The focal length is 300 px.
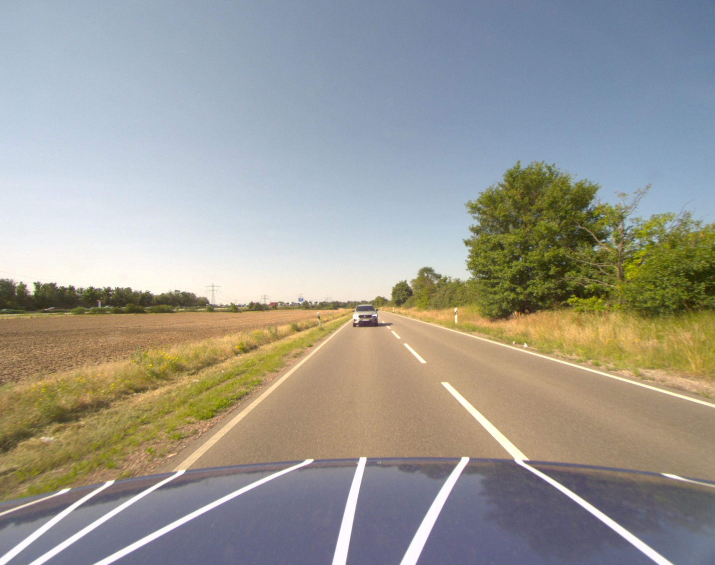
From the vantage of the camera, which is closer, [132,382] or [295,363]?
[132,382]

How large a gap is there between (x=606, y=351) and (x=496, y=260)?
398 inches

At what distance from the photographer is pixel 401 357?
29.8 ft

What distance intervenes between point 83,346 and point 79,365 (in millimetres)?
7256

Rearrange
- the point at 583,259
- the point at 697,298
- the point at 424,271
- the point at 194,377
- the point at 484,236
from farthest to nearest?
the point at 424,271, the point at 484,236, the point at 583,259, the point at 697,298, the point at 194,377

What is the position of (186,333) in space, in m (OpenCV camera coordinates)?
(-12.84, 3.87, 22.80)

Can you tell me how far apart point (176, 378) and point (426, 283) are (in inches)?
1543

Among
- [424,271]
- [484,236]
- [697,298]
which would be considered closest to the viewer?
[697,298]

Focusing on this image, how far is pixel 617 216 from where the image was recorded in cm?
1182

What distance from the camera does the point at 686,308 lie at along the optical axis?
29.6 ft

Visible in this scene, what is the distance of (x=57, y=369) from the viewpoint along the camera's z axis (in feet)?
30.9

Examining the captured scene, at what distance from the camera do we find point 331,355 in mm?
10077

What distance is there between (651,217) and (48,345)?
2850 cm

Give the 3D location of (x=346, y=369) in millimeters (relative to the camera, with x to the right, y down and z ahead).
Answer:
(-288, 2300, 7805)

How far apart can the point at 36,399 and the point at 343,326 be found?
778 inches

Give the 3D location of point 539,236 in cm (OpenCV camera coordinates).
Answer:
(900, -219, 1496)

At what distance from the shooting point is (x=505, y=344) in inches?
451

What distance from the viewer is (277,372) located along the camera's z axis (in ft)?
25.3

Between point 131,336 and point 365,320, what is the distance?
16.0 metres

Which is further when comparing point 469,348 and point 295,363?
point 469,348

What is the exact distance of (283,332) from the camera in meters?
17.6

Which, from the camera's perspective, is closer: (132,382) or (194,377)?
(132,382)

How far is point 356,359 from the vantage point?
916 centimetres
